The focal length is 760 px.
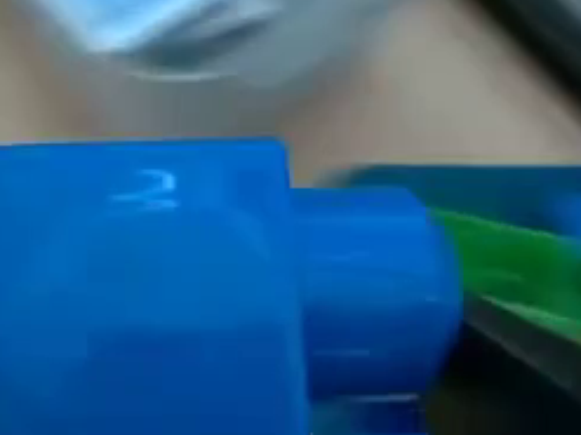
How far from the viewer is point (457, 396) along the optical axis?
0.10 metres

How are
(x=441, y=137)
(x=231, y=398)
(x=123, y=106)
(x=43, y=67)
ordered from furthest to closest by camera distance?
(x=441, y=137)
(x=43, y=67)
(x=123, y=106)
(x=231, y=398)

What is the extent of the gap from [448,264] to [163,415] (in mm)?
38

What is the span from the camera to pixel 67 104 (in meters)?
0.29

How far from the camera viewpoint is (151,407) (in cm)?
7.5

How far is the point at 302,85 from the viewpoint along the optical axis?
0.28 metres

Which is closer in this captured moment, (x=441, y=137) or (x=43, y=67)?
(x=43, y=67)

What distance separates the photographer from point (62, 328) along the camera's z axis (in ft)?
0.25

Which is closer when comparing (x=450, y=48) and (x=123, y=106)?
(x=123, y=106)

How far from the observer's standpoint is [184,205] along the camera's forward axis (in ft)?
0.27

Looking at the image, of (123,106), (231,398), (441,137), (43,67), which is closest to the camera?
(231,398)

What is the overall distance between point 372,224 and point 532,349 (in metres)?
0.02

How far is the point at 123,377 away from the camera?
2.97 inches

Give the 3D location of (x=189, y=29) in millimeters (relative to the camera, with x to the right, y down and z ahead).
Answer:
(-38, -70, 279)

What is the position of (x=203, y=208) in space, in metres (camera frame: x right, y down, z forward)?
(-0.010, -0.001, 0.084)

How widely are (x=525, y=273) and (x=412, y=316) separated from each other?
0.511 ft

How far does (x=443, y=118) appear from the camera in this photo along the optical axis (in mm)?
326

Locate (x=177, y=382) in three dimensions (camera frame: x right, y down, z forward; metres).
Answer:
(-0.012, 0.017, 0.076)

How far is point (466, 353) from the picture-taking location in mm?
93

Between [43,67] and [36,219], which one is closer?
[36,219]

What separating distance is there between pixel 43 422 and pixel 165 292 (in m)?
0.02
